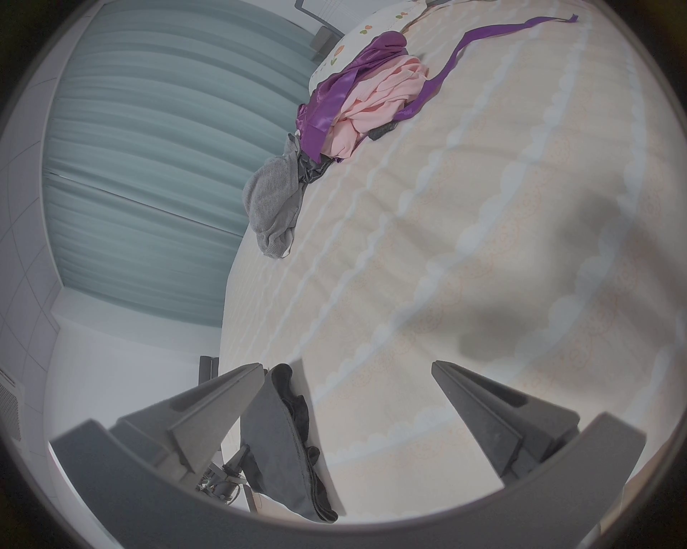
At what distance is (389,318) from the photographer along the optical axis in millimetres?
153

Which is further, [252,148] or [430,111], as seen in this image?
[252,148]

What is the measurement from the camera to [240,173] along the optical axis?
1225mm

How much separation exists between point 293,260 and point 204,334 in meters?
2.71

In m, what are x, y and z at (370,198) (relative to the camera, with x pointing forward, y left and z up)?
(0.210, -0.033, 0.090)

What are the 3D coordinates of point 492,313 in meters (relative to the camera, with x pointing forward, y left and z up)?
(0.093, -0.090, -0.023)

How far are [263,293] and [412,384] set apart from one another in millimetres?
417

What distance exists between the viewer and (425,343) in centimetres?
12.3

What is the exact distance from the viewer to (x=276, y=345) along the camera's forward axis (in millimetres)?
321

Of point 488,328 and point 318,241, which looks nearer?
point 488,328

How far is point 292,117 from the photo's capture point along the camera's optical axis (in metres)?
1.07

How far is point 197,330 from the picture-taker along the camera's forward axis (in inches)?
83.41

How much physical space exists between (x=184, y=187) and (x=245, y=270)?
112.2 cm

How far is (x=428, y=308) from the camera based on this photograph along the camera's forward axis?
5.03 inches

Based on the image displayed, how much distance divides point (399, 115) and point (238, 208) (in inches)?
63.03

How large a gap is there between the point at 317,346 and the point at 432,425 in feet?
0.52

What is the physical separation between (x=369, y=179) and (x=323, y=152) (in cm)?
15.0

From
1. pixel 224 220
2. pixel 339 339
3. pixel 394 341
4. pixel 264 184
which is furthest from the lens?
pixel 224 220

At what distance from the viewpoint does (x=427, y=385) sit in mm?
112

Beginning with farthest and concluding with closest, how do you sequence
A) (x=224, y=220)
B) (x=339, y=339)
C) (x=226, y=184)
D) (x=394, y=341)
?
(x=224, y=220), (x=226, y=184), (x=339, y=339), (x=394, y=341)

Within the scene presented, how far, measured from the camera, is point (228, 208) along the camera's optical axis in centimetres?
137.4

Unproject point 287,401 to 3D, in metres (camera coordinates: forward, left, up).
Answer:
(0.195, 0.068, -0.155)

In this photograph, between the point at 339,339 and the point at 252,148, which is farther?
the point at 252,148
